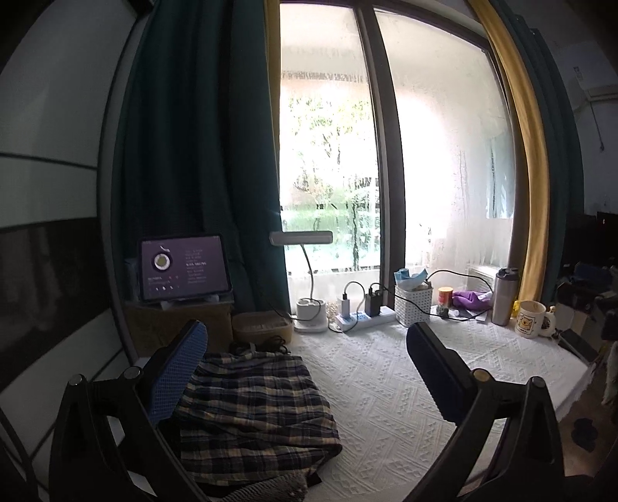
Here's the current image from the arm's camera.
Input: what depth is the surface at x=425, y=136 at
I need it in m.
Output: 0.679 m.
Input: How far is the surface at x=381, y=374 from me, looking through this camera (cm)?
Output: 45.4 cm.
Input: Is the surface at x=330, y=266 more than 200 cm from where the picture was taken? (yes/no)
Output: No.
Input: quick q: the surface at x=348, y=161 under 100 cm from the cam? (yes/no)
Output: Yes.
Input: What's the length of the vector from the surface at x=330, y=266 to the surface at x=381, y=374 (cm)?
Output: 39.2 cm.
